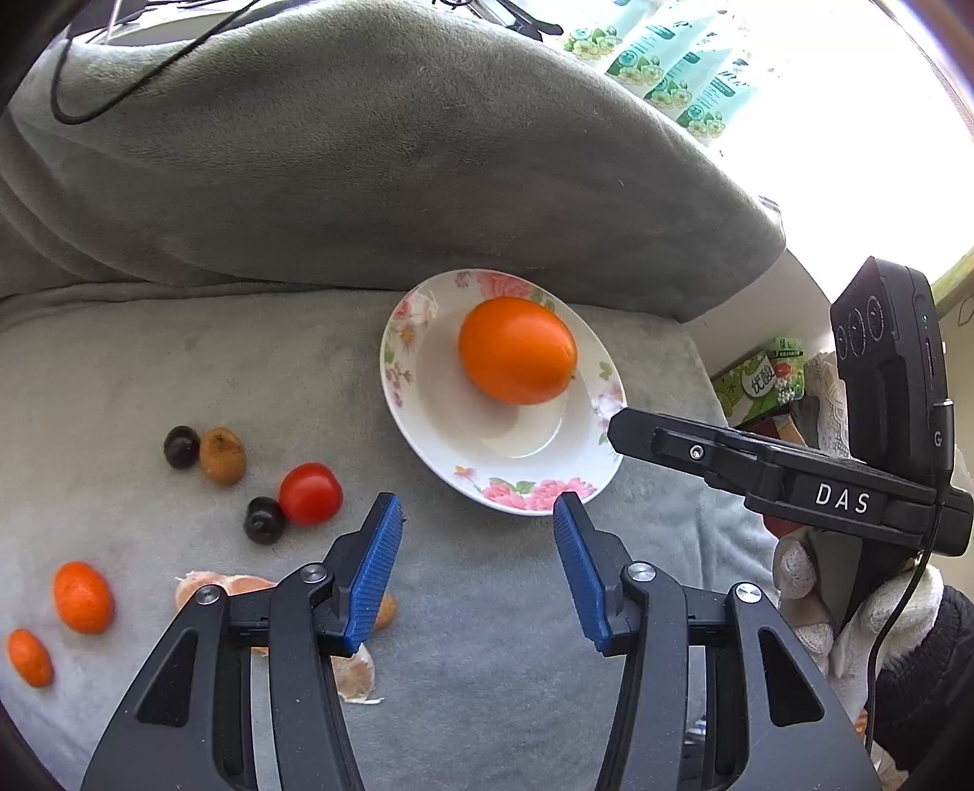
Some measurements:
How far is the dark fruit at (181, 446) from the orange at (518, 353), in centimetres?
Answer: 19.1cm
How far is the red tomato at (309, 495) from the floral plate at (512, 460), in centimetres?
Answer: 12.4cm
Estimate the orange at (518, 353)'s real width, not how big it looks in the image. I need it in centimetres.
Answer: 7.1cm
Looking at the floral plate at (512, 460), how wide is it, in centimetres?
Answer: 17.5cm
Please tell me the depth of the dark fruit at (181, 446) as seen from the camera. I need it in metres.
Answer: 0.147m
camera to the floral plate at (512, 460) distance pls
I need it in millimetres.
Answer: 234mm
